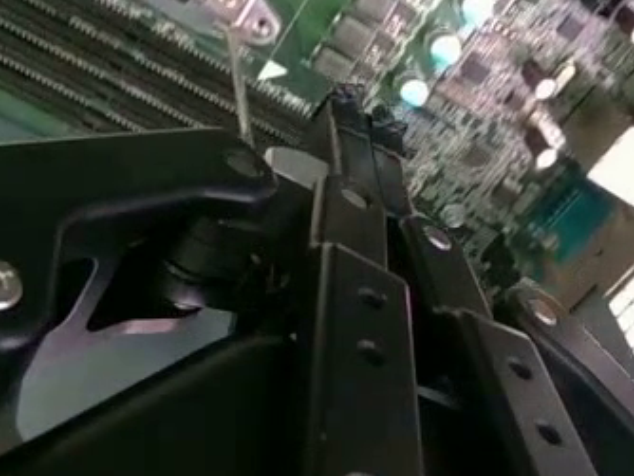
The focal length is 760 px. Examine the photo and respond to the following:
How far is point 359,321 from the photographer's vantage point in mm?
87

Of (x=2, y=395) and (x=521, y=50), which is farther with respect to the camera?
(x=521, y=50)

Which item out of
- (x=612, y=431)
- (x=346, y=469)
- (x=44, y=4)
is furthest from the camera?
(x=44, y=4)

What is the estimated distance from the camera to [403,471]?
6.9 centimetres

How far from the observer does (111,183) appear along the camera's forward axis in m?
0.092

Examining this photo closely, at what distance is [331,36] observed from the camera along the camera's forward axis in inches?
7.98

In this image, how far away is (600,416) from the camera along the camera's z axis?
104 mm

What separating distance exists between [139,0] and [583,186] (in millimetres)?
139

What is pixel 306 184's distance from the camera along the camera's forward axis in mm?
125

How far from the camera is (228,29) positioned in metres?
0.202

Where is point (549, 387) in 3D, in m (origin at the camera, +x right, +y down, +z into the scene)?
(0.028, 0.018, 0.093)

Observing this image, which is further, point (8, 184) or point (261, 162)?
point (261, 162)

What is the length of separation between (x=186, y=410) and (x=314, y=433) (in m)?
0.013

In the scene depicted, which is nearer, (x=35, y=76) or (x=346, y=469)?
(x=346, y=469)

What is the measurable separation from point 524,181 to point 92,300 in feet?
0.547

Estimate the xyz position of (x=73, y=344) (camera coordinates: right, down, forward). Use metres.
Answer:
(-0.031, 0.013, 0.095)

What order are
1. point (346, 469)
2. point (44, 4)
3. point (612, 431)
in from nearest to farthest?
point (346, 469), point (612, 431), point (44, 4)

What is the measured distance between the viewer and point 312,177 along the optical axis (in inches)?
5.05

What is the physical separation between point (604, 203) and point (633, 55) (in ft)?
0.142

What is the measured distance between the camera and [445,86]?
21.5 cm

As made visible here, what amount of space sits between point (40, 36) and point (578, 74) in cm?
15.1

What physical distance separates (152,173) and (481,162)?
0.485ft

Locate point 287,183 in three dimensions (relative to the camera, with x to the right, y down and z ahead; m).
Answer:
(-0.005, -0.009, 0.122)
